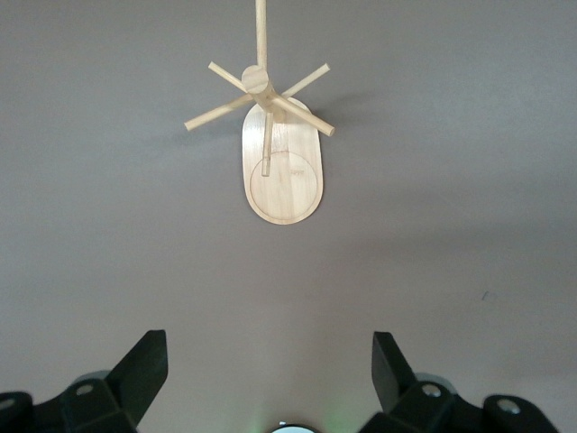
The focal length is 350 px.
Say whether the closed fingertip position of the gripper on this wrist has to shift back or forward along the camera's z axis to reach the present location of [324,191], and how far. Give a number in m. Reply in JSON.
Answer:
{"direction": "forward", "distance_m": 0.454}

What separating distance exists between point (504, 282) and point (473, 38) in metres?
0.428

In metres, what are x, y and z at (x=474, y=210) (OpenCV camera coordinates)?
(0.325, -0.017, 0.615)

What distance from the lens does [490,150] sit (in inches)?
23.47

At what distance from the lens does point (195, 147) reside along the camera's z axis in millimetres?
611

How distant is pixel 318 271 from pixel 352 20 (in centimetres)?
43.2

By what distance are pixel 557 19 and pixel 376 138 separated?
0.335 metres

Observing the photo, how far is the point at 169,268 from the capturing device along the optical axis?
0.652m

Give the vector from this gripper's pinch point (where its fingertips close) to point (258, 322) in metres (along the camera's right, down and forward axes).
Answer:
(-0.053, 0.132, 0.502)

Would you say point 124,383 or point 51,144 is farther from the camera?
point 51,144

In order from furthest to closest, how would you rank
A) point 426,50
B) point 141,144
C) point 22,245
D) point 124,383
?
point 22,245
point 141,144
point 426,50
point 124,383

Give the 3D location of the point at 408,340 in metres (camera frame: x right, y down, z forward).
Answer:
(0.224, 0.229, 0.663)

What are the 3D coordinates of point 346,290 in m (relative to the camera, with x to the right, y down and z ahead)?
(0.103, 0.129, 0.649)

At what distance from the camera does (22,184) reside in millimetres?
630

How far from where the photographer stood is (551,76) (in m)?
0.571

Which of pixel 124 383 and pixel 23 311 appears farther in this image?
pixel 23 311

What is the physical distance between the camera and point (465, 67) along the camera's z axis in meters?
0.574

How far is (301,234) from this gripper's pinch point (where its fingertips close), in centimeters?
47.1

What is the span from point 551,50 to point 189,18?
59.3cm

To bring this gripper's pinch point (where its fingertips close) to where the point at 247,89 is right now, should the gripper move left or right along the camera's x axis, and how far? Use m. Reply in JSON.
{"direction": "left", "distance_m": 0.030}

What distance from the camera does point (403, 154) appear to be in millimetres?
603

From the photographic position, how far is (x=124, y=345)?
68.5 cm

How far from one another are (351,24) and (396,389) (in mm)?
592

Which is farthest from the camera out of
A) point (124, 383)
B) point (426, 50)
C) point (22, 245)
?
point (22, 245)

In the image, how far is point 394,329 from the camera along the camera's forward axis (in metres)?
0.660

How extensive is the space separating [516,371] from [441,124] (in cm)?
49.4
